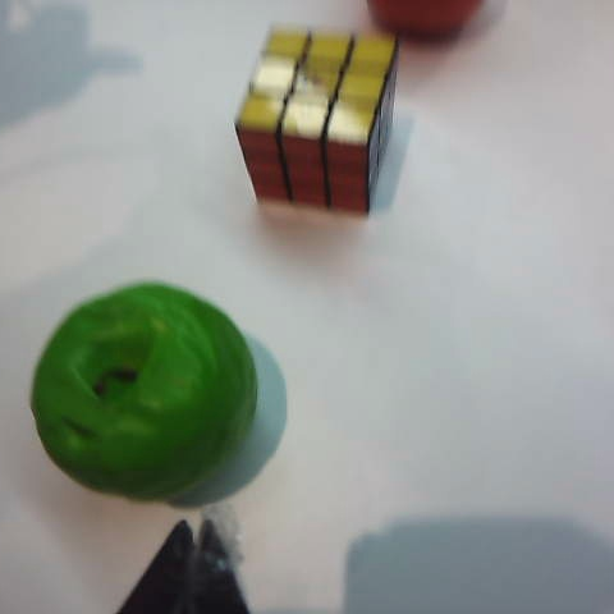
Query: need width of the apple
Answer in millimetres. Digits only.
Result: 76
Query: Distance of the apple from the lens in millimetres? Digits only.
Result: 188
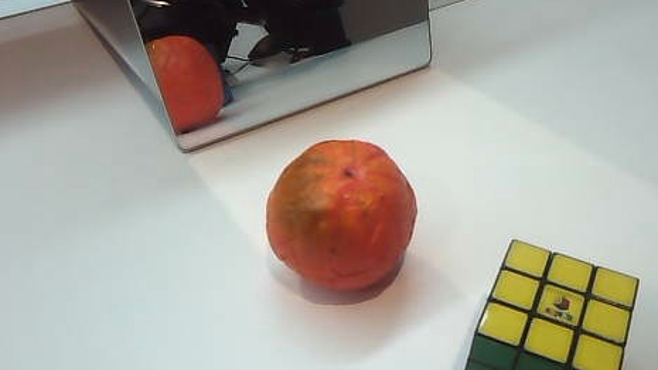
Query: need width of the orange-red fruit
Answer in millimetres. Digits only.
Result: 71
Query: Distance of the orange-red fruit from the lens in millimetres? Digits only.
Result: 289
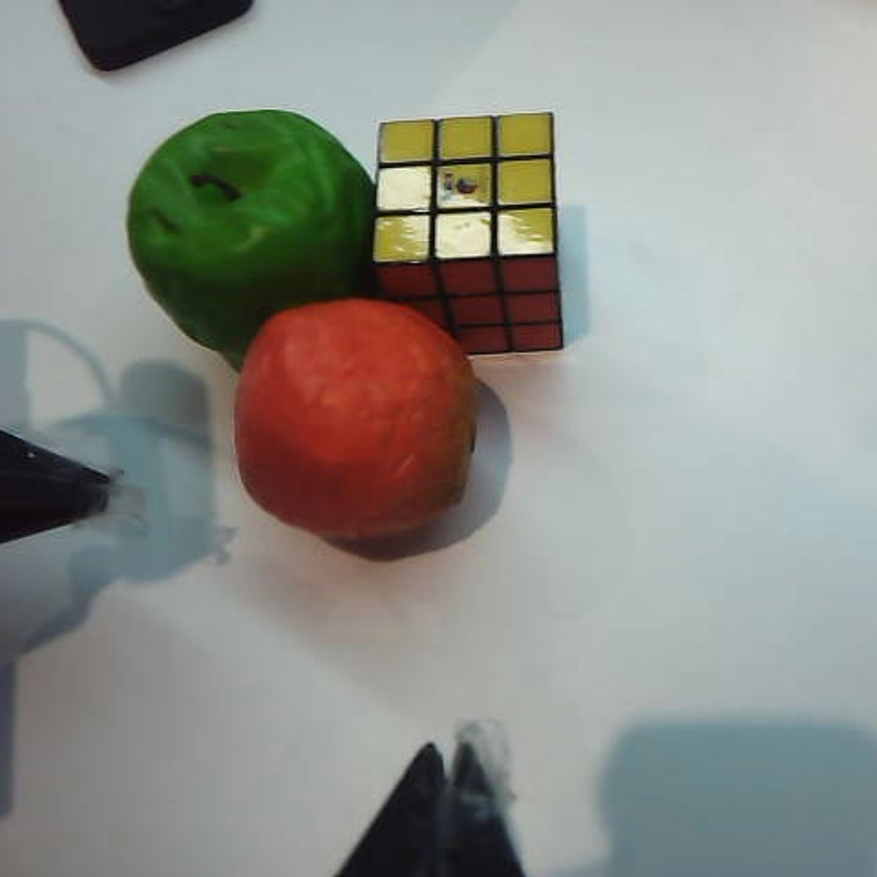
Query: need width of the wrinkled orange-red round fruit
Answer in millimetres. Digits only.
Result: 67
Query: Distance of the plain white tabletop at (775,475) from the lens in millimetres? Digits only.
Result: 276
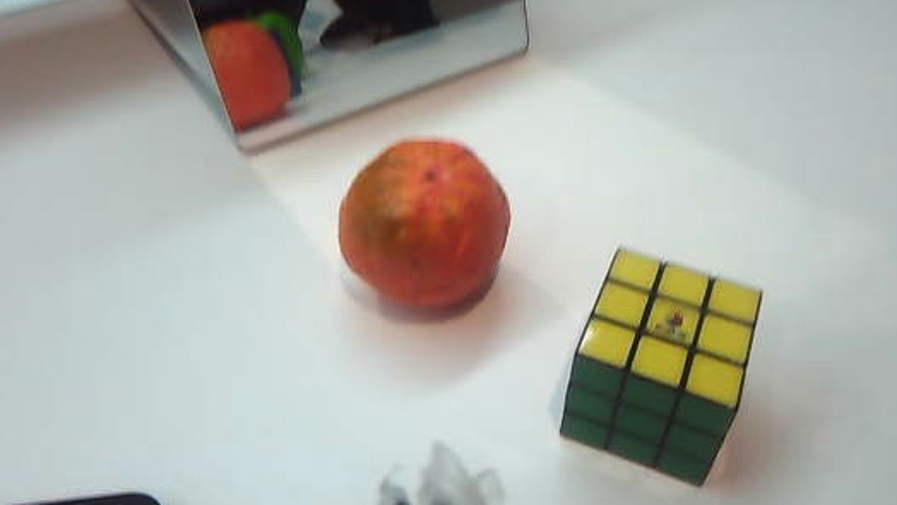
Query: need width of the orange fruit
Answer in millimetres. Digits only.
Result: 71
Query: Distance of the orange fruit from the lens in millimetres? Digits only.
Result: 308
